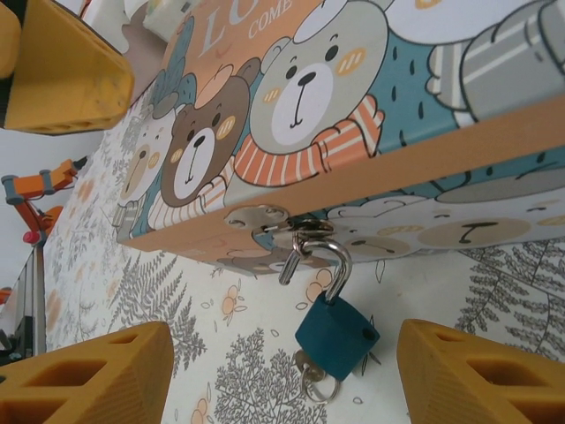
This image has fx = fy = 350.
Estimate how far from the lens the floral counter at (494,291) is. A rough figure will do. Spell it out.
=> one hundred seven millimetres
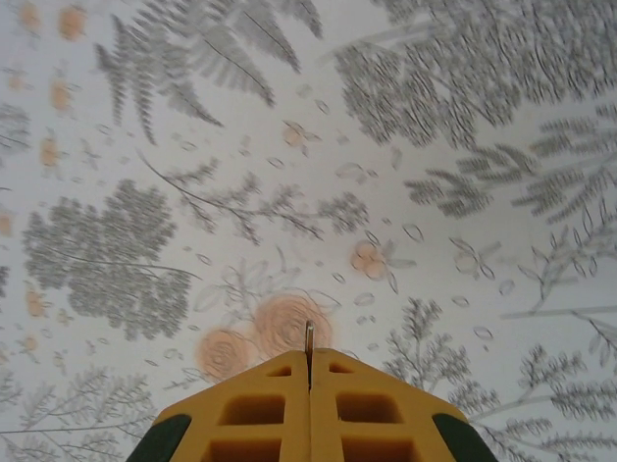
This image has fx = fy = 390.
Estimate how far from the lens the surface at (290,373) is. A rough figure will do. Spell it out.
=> eighty-two millimetres
